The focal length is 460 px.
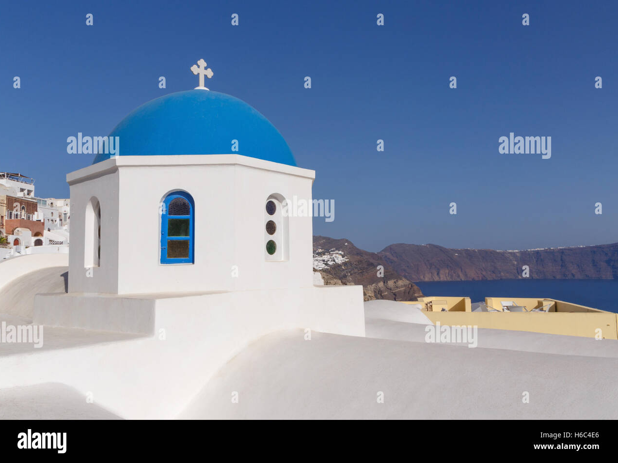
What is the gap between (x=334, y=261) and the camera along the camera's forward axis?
7807cm

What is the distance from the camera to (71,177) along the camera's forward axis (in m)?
7.75

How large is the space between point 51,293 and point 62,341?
9.43 feet

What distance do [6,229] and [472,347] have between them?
4207 centimetres

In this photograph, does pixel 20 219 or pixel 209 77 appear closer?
pixel 209 77

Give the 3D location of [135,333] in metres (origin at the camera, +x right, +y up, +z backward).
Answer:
(-2.16, -1.28, -5.70)

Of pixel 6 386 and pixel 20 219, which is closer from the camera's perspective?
pixel 6 386

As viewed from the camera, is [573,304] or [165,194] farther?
[573,304]

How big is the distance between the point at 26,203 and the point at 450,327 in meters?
45.5

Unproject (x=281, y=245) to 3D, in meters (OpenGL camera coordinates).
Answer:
(-0.47, -0.23, -7.77)

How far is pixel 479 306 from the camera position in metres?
26.4

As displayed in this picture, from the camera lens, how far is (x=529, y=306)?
83.2ft

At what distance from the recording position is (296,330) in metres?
7.00

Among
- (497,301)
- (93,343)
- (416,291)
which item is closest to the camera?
(93,343)

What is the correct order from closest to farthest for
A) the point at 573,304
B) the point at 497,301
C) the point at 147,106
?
1. the point at 147,106
2. the point at 573,304
3. the point at 497,301

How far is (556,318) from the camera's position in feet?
52.9

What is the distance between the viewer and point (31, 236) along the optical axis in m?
37.2

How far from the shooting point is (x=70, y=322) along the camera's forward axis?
646 centimetres

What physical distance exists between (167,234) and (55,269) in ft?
19.9

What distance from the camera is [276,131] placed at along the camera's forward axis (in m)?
8.30
